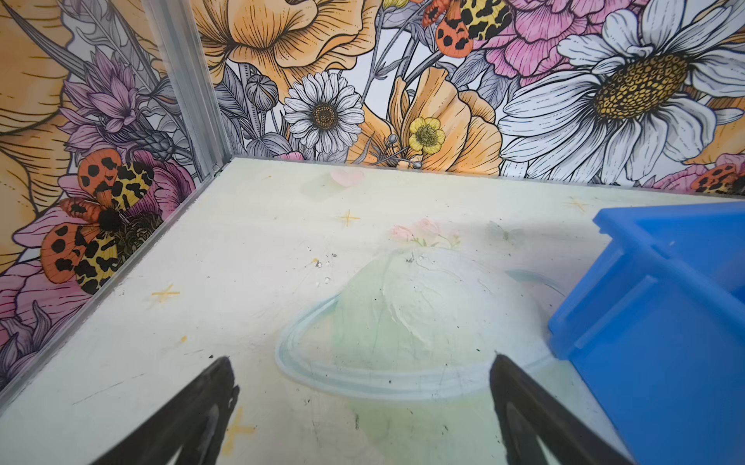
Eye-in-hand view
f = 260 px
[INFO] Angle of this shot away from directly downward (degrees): 48
